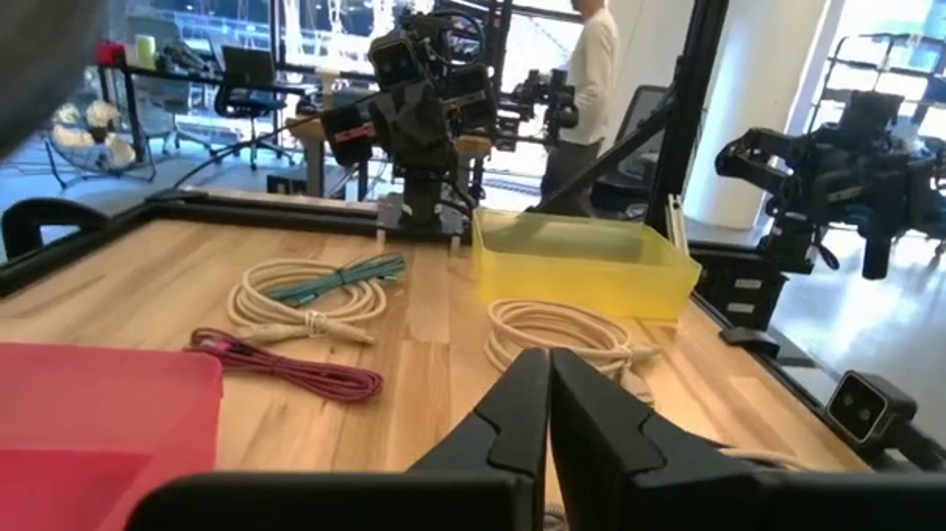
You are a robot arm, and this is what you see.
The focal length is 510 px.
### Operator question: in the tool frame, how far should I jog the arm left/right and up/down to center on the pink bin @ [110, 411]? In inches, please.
left: 9.6, down: 4.6

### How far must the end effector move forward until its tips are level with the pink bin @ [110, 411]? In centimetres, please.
15.7

